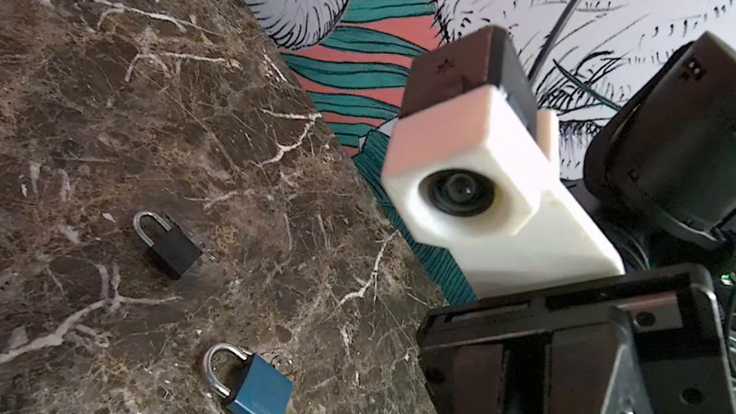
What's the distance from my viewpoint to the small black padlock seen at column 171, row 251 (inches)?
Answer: approximately 14.6 in
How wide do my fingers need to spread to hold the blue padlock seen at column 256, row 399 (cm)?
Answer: approximately 4.2 cm
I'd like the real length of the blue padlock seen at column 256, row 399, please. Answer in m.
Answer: approximately 0.070 m
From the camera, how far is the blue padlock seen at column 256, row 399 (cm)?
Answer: approximately 36.4 cm
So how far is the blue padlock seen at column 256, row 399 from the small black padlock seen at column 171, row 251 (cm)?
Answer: approximately 11.8 cm
